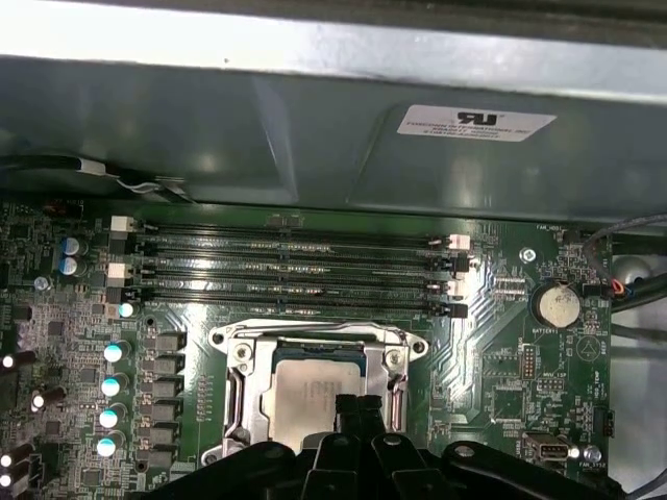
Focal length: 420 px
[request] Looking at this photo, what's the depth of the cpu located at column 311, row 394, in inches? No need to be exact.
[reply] About 7 in from the camera.
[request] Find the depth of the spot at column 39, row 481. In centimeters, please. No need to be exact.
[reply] The depth is 17 cm.
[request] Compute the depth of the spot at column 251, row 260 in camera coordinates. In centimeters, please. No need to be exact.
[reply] That's 19 cm.
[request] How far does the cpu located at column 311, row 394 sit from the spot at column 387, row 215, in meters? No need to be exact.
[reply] Straight line: 0.09 m.
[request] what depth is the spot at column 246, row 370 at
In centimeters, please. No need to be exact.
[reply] The spot at column 246, row 370 sits about 19 cm away.
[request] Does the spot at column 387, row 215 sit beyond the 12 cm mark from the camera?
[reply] Yep
